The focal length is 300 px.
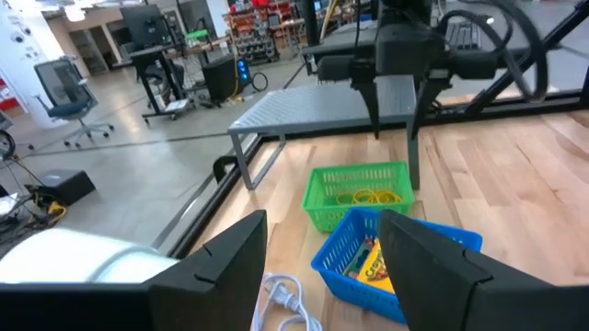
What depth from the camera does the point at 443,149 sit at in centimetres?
58.5

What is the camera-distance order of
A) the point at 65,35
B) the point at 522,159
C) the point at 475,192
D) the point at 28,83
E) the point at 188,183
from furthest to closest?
1. the point at 65,35
2. the point at 28,83
3. the point at 188,183
4. the point at 522,159
5. the point at 475,192

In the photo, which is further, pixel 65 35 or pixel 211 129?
pixel 65 35

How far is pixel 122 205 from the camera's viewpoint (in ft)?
8.322

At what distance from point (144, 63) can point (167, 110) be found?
72.5cm

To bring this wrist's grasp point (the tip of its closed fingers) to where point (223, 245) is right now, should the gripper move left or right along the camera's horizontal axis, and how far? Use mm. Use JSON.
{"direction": "left", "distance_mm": 29}

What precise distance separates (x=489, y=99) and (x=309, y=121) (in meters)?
0.423

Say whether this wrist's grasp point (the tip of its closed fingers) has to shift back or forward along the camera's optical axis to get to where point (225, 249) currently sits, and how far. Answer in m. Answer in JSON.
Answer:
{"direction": "back", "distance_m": 0.037}

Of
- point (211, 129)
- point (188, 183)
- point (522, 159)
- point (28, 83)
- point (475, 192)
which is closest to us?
point (475, 192)

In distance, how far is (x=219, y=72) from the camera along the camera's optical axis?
468.2 centimetres

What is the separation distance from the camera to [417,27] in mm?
284

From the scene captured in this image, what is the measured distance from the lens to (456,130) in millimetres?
645

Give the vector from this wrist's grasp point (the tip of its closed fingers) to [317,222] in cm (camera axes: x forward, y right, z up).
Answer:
(32.4, 2.0, -6.0)

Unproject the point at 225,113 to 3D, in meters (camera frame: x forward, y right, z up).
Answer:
(4.291, -1.035, 0.791)

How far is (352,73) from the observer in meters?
0.343

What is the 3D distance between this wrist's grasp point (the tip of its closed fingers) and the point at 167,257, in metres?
0.210

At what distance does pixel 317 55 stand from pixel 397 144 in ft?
2.079

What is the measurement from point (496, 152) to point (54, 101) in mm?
4867

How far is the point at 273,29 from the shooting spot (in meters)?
5.144

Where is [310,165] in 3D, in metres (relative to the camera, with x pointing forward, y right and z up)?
(0.646, 0.029, 0.007)

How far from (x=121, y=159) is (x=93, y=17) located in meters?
2.973

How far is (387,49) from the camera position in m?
0.274

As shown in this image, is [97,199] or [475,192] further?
[97,199]

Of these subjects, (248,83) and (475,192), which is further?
(248,83)

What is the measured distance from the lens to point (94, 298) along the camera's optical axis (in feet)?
0.114

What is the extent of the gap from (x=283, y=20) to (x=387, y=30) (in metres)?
5.482

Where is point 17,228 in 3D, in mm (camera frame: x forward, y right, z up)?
(2472, -2345, -503)
